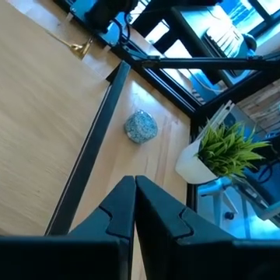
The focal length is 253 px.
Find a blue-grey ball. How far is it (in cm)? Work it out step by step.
Position in the image: (141, 127)
Endpoints: (131, 115), (149, 139)
Apparent size = √((149 − 131)² + (139 − 115)²) = 30 px
Real size ≈ 5.9 cm
Distance = focal length × real size / apparent size = 253 × 5.9 / 30 = 49.8 cm
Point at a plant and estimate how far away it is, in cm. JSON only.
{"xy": [224, 145], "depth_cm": 46.3}
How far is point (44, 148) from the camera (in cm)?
20.4
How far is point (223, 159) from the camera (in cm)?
46.6
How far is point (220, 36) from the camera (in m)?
0.940
